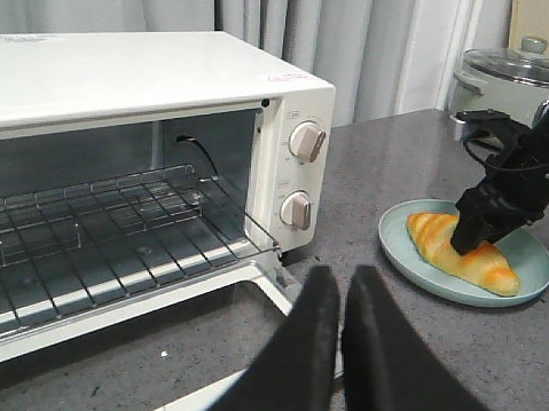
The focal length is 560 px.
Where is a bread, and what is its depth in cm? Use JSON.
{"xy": [484, 266], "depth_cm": 60.6}
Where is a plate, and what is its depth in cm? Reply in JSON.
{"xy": [526, 254], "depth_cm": 67.9}
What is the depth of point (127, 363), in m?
0.44
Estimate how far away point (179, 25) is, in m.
0.74
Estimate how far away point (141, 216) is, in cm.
56.8
